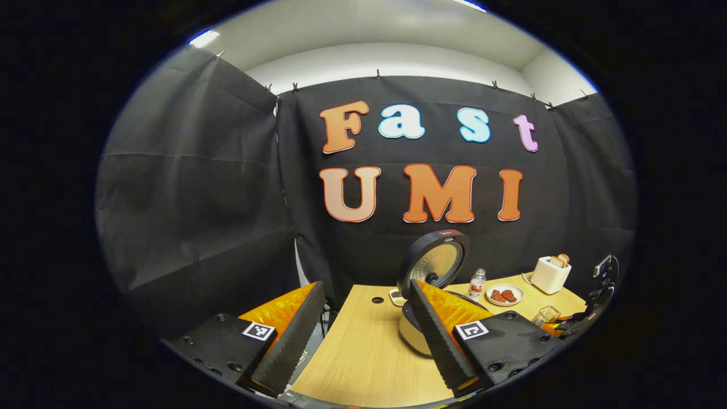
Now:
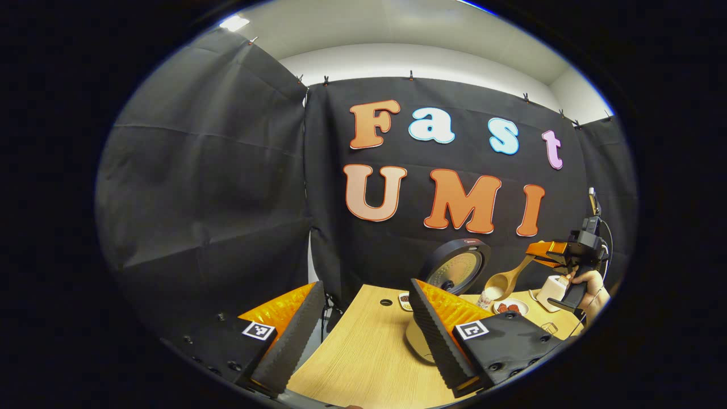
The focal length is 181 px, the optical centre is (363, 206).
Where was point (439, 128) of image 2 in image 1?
[408, 124]
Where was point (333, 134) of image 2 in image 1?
[306, 141]
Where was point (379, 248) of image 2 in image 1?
[363, 248]
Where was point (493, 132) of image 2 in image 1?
[463, 122]
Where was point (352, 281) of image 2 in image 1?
[342, 282]
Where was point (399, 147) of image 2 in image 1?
[371, 147]
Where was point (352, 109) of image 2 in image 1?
[322, 114]
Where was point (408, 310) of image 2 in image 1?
[399, 305]
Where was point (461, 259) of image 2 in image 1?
[440, 251]
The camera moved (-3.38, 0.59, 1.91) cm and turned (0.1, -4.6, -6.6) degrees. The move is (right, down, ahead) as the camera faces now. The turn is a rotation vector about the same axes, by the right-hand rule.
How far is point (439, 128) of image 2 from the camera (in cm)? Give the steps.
In image 1: (408, 124)
Lens distortion: too large to triangulate
Depth ~ 77.4 cm
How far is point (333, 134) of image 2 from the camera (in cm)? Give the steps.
In image 1: (306, 141)
Lens distortion: too large to triangulate
Depth ~ 95.5 cm
